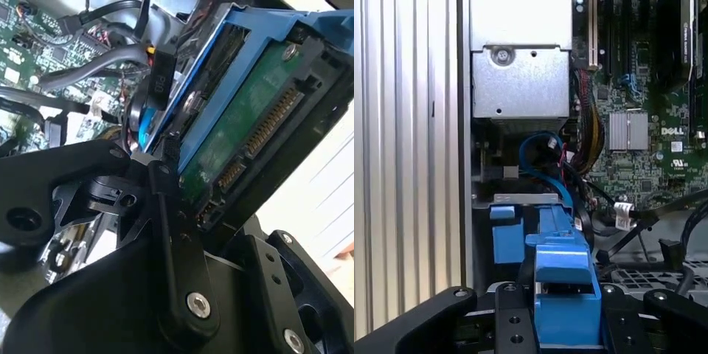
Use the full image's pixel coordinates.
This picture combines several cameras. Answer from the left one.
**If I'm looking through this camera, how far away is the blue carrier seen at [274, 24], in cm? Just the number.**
10.4

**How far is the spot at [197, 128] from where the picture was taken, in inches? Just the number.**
5.4

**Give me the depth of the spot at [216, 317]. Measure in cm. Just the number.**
6.4

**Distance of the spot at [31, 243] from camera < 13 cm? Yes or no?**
Yes

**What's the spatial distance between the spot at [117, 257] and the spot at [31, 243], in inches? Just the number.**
0.8

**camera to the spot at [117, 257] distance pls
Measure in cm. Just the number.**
7.4

